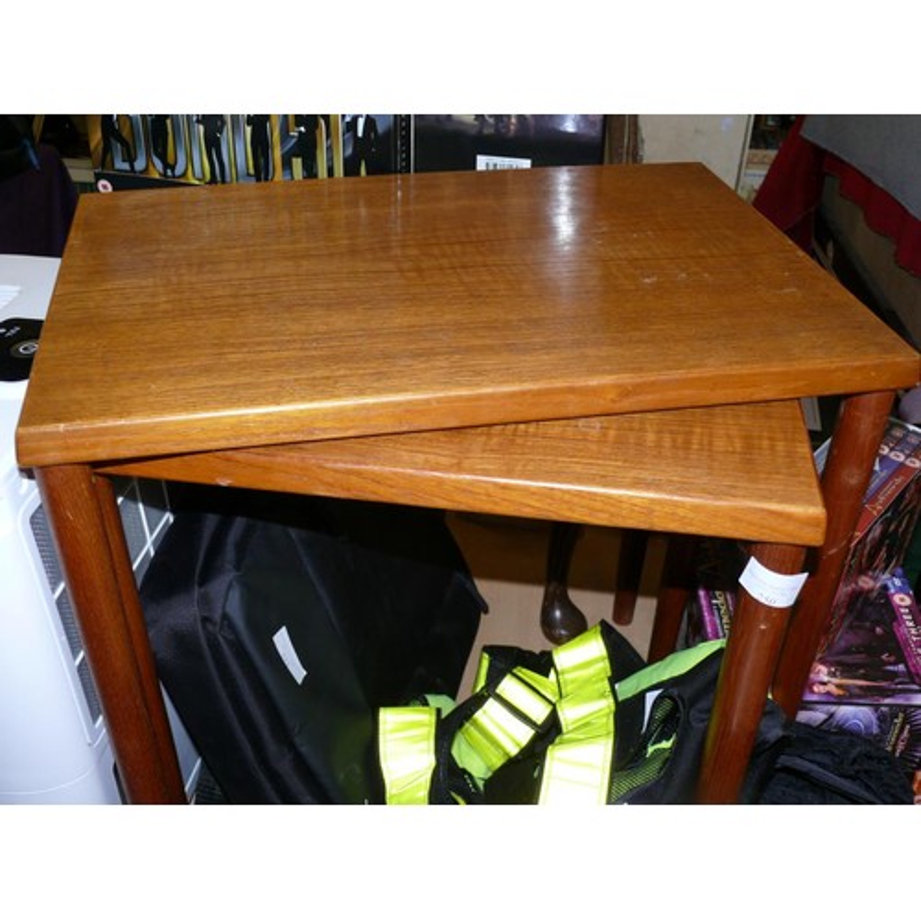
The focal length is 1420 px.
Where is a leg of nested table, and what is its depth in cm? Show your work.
Location: (111, 629)
Endpoints: (67, 466), (159, 802)
Span in the image = √((159 − 67)² + (802 − 466)²) = 348 px
Physical span ≈ 22.7 cm
Distance from the camera = focal length × physical span / span in the image = 1420 × 22.7 / 348 = 92.6 cm
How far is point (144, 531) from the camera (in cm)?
111.5
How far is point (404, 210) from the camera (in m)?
1.104
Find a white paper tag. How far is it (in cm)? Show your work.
Location: (770, 584)
Endpoints: (739, 577), (798, 594)
Span in the image = √((798 − 739)² + (594 − 577)²) = 61 px
Physical span ≈ 3.8 cm
Distance from the camera = focal length × physical span / span in the image = 1420 × 3.8 / 61 = 88.5 cm
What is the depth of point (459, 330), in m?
0.924
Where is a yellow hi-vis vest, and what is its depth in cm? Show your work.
Location: (520, 726)
Endpoints: (384, 763), (719, 645)
Span in the image = √((719 − 384)² + (763 − 645)²) = 355 px
Physical span ≈ 28.6 cm
Distance from the camera = focal length × physical span / span in the image = 1420 × 28.6 / 355 = 114.4 cm
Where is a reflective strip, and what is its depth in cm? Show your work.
Location: (581, 726)
Endpoints: (573, 804), (592, 629)
Span in the image = √((592 − 573)² + (804 − 629)²) = 176 px
Physical span ≈ 13.7 cm
Distance from the camera = focal length × physical span / span in the image = 1420 × 13.7 / 176 = 110.5 cm
